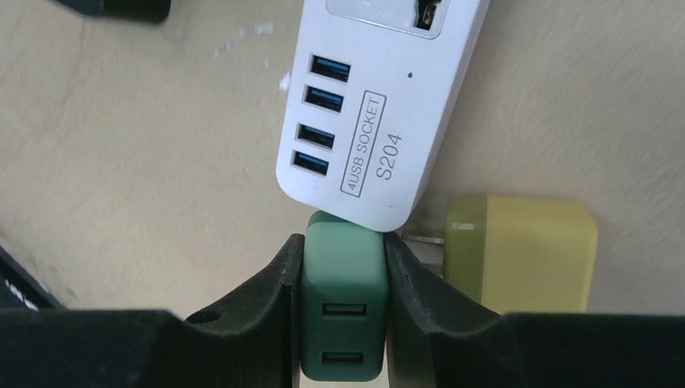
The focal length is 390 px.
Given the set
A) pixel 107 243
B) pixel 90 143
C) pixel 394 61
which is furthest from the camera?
pixel 107 243

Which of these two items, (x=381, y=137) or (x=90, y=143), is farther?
(x=90, y=143)

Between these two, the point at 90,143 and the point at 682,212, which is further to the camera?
the point at 90,143

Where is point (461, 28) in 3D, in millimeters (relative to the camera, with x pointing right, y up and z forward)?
(31, 43, 103)

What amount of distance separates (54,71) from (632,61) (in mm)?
251

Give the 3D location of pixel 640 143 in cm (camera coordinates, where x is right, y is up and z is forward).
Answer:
(9.5, 1.6, 12.2)

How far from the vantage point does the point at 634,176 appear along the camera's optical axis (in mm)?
126

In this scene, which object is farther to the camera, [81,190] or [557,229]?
[81,190]

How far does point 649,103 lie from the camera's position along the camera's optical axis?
4.65 inches

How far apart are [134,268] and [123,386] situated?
0.740 feet

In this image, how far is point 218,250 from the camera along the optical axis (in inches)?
7.93

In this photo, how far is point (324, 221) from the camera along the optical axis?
0.437 ft

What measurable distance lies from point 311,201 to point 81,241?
0.600ft

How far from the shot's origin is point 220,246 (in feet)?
0.66

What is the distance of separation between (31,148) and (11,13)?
72 mm

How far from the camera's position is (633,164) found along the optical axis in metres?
0.12

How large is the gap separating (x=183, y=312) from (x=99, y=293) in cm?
6.7

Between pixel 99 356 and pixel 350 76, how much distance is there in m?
0.10

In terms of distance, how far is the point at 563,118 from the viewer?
0.13 m

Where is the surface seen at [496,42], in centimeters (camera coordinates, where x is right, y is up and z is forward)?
(5.0, 5.0, 12.8)

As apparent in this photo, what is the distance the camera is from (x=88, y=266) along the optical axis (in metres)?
0.24

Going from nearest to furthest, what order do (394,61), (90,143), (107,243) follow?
(394,61), (90,143), (107,243)

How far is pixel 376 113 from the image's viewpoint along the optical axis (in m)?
0.12
